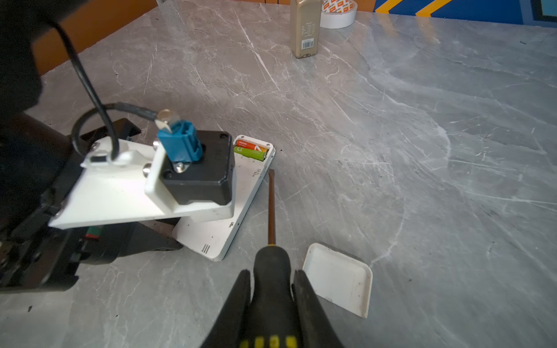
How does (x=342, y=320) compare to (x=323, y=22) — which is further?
(x=323, y=22)

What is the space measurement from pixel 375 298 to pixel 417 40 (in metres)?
0.44

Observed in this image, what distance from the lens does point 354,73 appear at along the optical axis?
1.083 feet

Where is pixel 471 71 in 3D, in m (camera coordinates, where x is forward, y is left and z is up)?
(0.311, -0.318, 0.145)

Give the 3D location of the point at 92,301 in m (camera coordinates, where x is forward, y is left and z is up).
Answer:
(0.178, 0.163, -0.114)

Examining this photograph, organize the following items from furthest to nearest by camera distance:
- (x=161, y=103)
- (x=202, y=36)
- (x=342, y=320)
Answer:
(x=202, y=36)
(x=161, y=103)
(x=342, y=320)

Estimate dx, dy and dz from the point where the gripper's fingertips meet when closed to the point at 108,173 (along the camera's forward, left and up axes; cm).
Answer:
(0.9, 8.5, 4.8)

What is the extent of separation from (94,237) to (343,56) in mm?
413

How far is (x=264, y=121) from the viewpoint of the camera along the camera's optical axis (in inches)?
11.24

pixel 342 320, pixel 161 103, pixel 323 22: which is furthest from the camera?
pixel 323 22

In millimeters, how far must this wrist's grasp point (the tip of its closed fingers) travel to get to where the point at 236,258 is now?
104

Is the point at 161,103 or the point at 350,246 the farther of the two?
the point at 161,103

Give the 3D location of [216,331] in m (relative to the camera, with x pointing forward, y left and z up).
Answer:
(0.061, 0.017, -0.047)

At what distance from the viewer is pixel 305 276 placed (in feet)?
0.28

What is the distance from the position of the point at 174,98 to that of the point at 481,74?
19.47 inches

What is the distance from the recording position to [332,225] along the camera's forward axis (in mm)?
197

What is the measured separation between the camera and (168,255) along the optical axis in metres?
0.20

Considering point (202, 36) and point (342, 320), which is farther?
point (202, 36)

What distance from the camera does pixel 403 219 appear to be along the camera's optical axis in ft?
0.64

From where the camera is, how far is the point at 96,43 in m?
0.49

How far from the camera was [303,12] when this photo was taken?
1.016 ft

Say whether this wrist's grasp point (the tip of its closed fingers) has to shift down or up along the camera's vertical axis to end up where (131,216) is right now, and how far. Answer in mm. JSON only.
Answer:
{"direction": "up", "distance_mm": 28}

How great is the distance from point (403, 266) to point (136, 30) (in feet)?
2.29

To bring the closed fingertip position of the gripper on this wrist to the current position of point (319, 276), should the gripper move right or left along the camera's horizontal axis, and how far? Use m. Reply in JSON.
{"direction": "right", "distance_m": 0.044}

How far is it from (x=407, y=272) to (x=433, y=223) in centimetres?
5.7

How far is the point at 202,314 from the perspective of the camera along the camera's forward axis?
0.545ft

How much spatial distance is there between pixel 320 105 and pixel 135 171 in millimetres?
257
